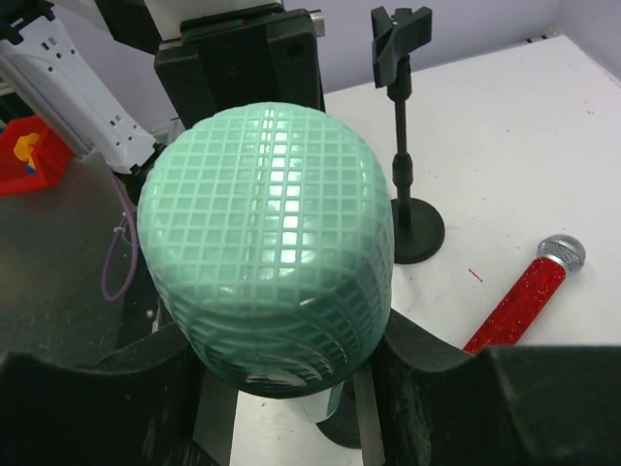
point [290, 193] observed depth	6cm.
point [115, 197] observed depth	73cm.
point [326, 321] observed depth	6cm.
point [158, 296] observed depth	58cm.
